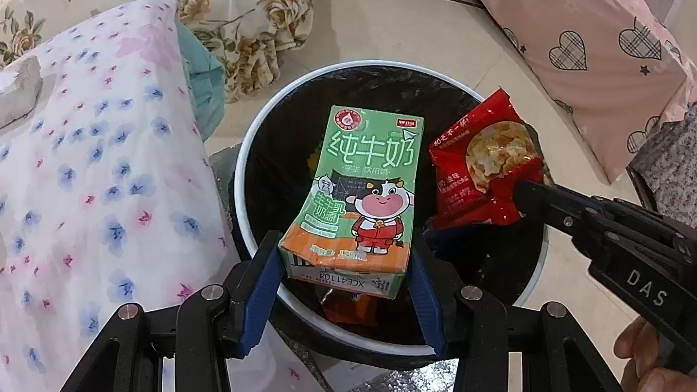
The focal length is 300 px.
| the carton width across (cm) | 4.2 |
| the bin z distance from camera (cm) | 17.6 |
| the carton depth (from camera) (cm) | 11.9 |
